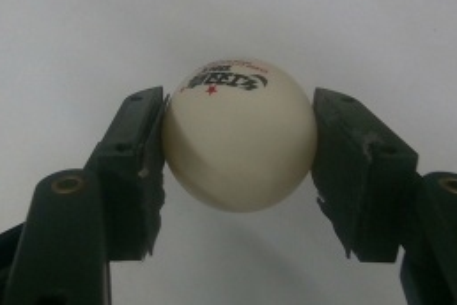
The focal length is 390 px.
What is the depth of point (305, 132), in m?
0.086
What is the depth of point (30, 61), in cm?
19.7
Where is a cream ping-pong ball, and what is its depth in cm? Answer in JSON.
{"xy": [240, 130], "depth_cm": 7.8}
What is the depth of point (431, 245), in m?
0.061
